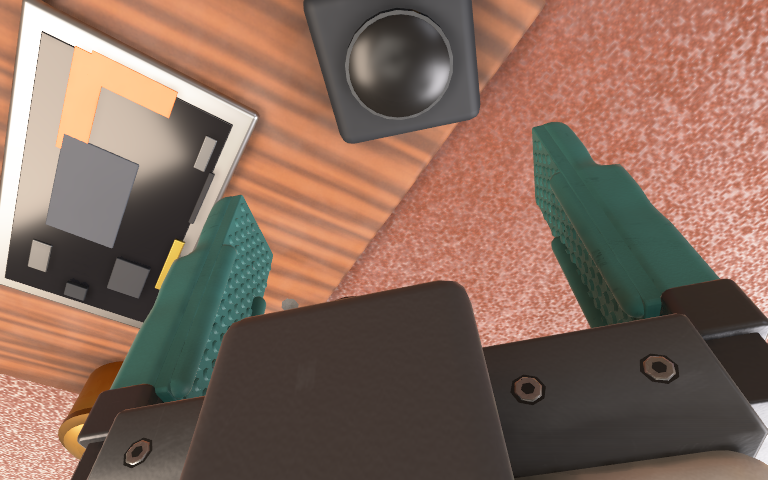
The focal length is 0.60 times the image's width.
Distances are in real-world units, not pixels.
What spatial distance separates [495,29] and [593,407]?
26.9cm

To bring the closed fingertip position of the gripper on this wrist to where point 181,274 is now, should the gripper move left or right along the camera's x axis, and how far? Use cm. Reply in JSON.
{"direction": "left", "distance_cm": 5.7}

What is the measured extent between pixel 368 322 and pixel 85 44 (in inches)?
12.07

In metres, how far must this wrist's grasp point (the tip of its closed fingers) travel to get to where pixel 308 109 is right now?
0.177

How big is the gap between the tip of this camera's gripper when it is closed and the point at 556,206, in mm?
53

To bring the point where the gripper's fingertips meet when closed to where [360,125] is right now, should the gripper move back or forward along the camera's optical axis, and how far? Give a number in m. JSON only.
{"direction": "forward", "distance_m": 0.129}

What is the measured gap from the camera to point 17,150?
0.314 meters

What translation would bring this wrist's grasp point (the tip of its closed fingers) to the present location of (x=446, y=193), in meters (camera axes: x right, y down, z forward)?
(0.047, -0.022, 0.213)

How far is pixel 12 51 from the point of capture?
0.283 metres

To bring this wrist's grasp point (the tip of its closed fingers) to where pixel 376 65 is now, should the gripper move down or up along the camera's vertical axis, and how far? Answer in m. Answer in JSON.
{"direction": "up", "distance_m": 0.079}

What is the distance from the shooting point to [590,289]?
0.114 meters

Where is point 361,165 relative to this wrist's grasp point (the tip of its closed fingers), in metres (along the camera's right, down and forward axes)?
(-0.019, -0.039, 0.180)

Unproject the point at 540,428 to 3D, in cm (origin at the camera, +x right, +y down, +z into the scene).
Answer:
(2.1, 2.5, 6.2)

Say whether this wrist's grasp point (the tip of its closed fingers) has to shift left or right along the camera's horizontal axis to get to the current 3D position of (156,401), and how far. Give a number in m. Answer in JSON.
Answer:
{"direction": "left", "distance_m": 0.049}

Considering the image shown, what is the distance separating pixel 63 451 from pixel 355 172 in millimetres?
566

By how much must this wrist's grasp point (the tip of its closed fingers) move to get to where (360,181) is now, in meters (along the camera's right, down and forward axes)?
(-0.020, -0.029, 0.188)

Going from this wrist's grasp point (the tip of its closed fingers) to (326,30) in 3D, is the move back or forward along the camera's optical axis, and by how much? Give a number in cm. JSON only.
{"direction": "forward", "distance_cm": 9.4}

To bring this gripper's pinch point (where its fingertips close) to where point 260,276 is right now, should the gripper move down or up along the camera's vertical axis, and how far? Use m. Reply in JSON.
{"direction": "down", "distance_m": 0.027}

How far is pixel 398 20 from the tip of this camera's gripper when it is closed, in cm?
12.9

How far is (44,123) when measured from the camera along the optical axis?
0.301 metres
